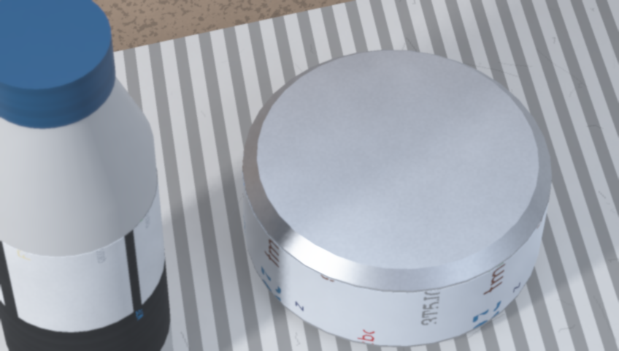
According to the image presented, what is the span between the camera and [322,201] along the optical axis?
455 mm

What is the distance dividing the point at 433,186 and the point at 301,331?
55 mm

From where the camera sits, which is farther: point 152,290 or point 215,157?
point 215,157

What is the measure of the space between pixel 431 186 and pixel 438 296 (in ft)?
0.102

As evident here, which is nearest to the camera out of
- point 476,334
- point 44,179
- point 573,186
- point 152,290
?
point 44,179

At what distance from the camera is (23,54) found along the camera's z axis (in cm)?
36.6

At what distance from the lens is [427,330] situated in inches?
18.05

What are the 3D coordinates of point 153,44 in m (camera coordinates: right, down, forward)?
(-0.049, -0.041, 0.538)

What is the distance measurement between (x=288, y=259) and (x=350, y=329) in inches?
1.05

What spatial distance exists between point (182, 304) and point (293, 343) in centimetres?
3.3

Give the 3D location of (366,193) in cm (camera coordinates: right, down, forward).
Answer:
(1.5, 0.5, 45.7)

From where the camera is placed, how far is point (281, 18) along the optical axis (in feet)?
1.790

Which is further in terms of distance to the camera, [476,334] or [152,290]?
[476,334]

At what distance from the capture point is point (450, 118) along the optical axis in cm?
47.4

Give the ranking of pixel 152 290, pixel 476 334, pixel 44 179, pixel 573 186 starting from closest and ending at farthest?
pixel 44 179 < pixel 152 290 < pixel 476 334 < pixel 573 186

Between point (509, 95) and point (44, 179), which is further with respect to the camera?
point (509, 95)

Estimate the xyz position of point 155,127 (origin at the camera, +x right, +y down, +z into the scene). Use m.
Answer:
(-0.047, -0.014, 0.517)

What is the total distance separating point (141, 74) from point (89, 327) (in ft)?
0.429

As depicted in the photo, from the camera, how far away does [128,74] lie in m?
0.530

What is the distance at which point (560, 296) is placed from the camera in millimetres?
480

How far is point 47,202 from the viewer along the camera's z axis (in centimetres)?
38.2

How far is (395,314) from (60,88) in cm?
13.0

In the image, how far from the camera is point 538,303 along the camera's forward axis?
1.569 ft
